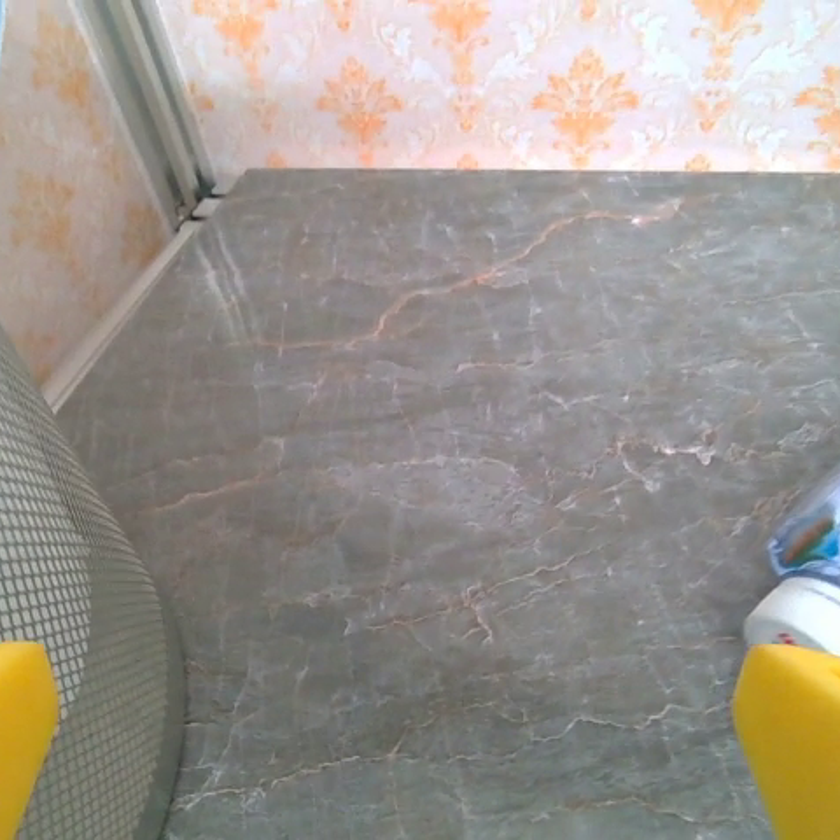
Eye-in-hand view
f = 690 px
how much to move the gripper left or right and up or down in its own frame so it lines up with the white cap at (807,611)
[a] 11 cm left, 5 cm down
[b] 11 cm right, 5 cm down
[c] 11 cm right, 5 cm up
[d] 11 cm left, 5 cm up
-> [b]
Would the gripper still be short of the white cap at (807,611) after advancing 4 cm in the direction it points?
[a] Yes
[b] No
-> [a]
